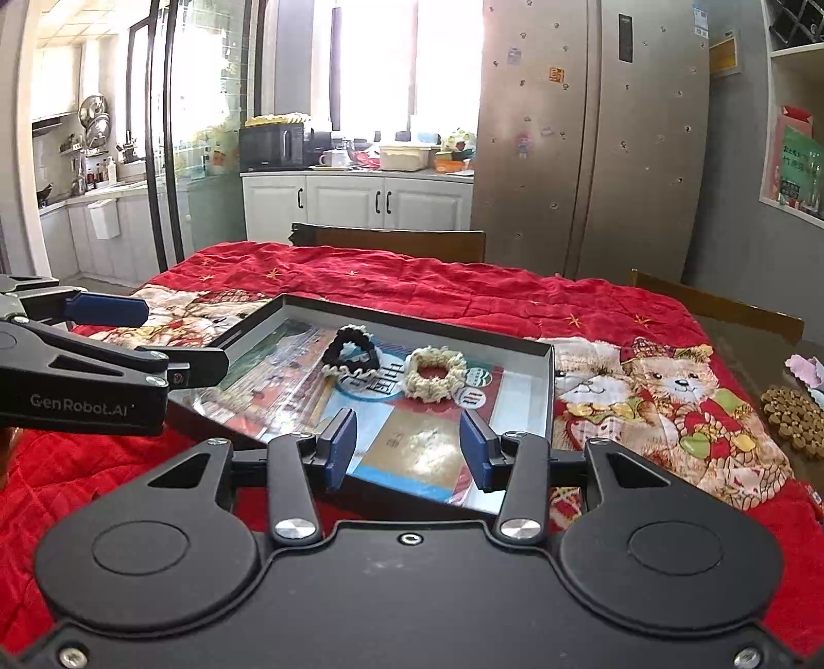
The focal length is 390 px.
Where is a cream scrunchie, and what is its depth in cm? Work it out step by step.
Location: (422, 389)
Edge pixels: (404, 367), (464, 382)
Span in the image = sqrt((464 - 404)**2 + (382 - 367)**2) = 62 px
True span ~ 5.7 cm
Depth = focal length * true span / span in the image = 390 * 5.7 / 62 = 35.9 cm
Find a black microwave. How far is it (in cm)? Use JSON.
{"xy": [270, 147], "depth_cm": 189.2}
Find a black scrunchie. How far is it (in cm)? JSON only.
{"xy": [347, 335], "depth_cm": 38.4}
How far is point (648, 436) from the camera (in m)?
0.298
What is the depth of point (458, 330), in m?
0.398
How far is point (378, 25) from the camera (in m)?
1.823
